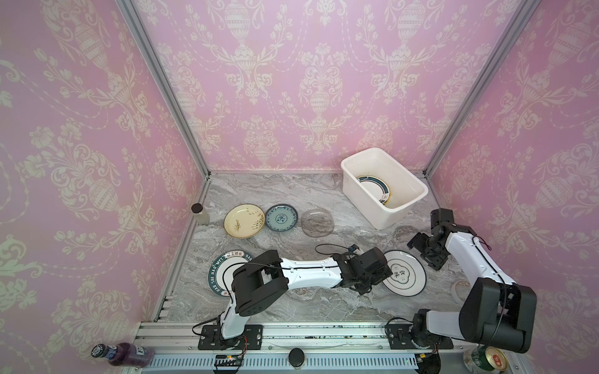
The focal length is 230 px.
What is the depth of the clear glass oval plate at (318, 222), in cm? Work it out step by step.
Edge pixels: (301, 222), (335, 222)
Actual span ≈ 15.3 cm
Span in the image = 335 - 301 = 34 px
Depth = focal length * actual span / span in the image = 230 * 15.3 / 34 = 103.5 cm
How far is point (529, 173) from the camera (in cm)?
72.0
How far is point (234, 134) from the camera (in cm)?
109.1
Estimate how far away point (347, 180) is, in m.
1.05
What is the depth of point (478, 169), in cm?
93.0
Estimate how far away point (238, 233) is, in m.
0.99
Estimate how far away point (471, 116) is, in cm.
96.3
